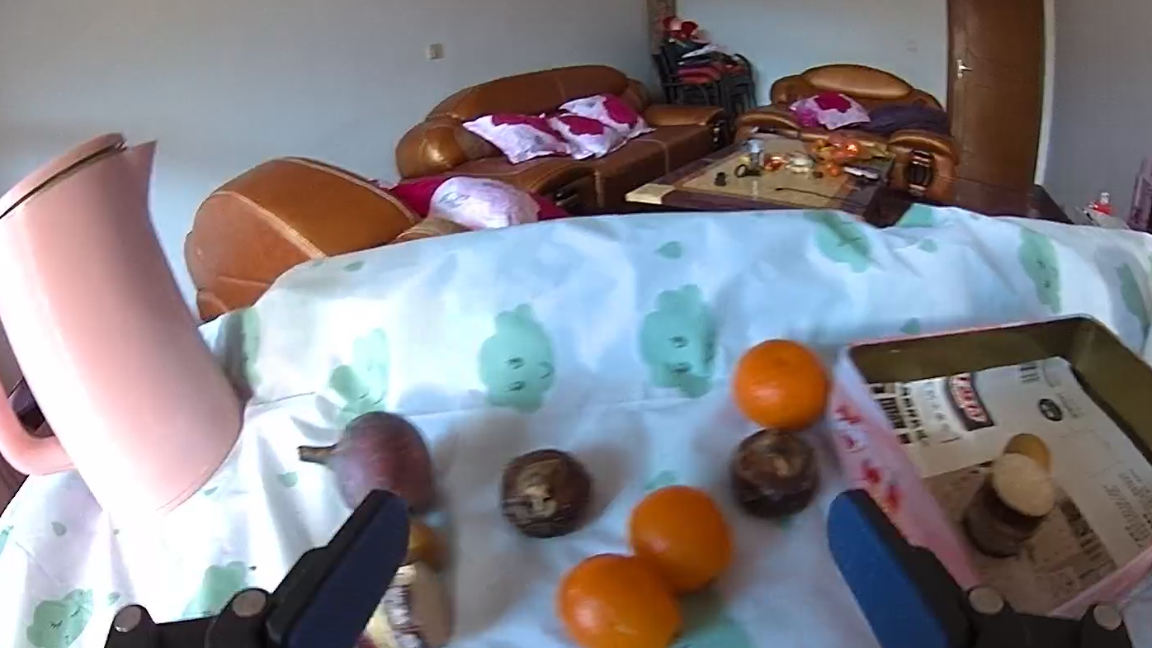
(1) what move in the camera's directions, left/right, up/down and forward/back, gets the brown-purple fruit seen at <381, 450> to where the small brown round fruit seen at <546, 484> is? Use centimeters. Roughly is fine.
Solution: right: 7cm, down: 1cm and forward: 1cm
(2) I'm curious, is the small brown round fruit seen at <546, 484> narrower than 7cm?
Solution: yes
